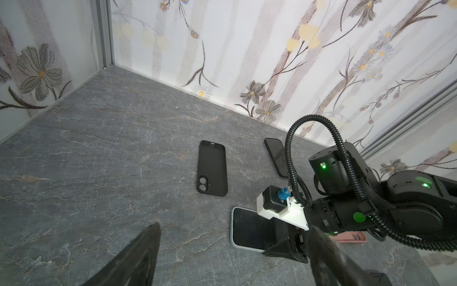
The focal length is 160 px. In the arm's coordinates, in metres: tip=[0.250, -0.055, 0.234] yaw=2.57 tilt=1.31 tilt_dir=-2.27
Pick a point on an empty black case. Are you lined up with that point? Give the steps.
Empty black case: pixel (212, 168)
Spot straight below the gripper: below the image
Gap right in the image ≈ 0.048 m
Gap up in the image ≈ 0.219 m
Image right, in the arm's axes = (cos(yaw), sin(yaw)) = (cos(2.57), sin(2.57)) = (-0.841, 0.541)
Image up, in the arm's axes = (-sin(yaw), cos(yaw)) = (-0.541, -0.841)
Move = gap right × image right + gap up × image up = 0.048 × (-0.841, 0.541) + 0.219 × (-0.541, -0.841) = (-0.159, -0.158) m
Target = tip + move = (0.250, -0.055) + (-0.159, -0.158) = (0.091, -0.213) m
Length of the move = √((-0.159)² + (-0.158)²) = 0.224 m
Lined up (within 0.02 m)? 0.224 ≥ 0.02, so no
